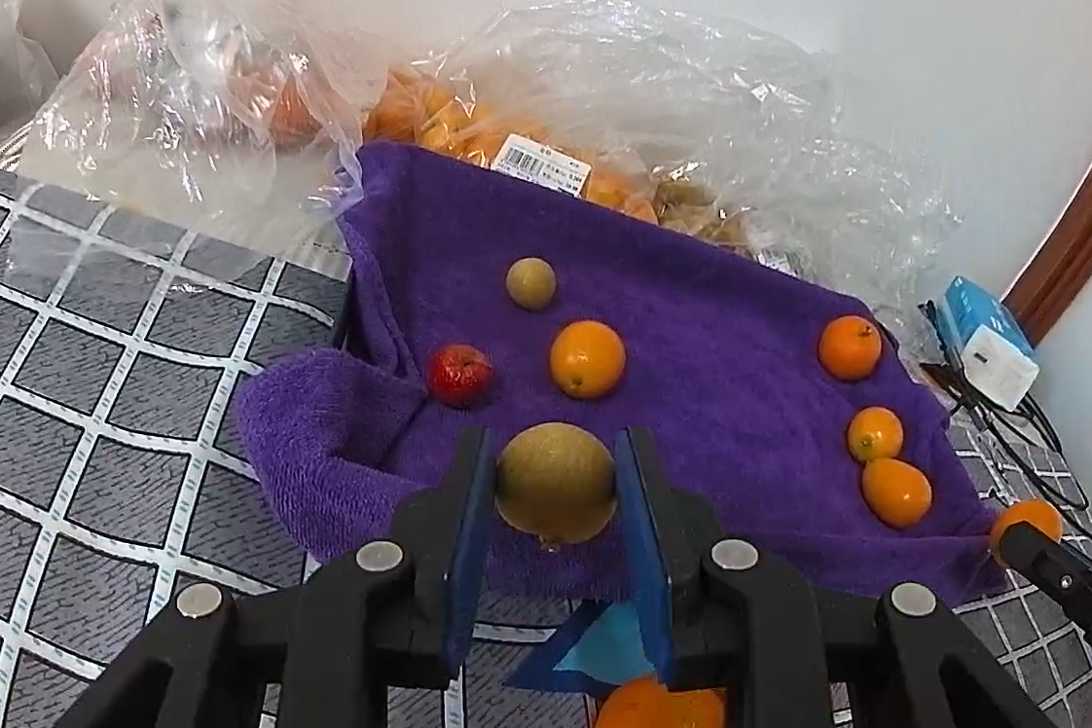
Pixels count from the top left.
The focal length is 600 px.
Prompt: To guard the small greenish-brown fruit seen at 554,468 against a sideways collision with the small orange seen at 894,491, on which side of the small greenish-brown fruit seen at 554,468 should a bumper go, left or right?
Response: right

Prompt: If this photo were rotated 90 degrees clockwise, would the small red fruit seen at 456,372 be below or above the small orange seen at 894,491?
Response: above

Prompt: If the purple towel seen at 727,381 were slid sideways to the nearer side edge of the photo, which edge would it reach, right or left?
Response: right

Prompt: If a photographer sorted just the small orange seen at 894,491 and the small greenish-brown fruit seen at 554,468 into near and far layers, would the small orange seen at 894,491 go in the background or the foreground?
Response: the background

Prompt: Would swinging the camera left bring the purple towel seen at 727,381 closer to the middle of the image?
Response: no

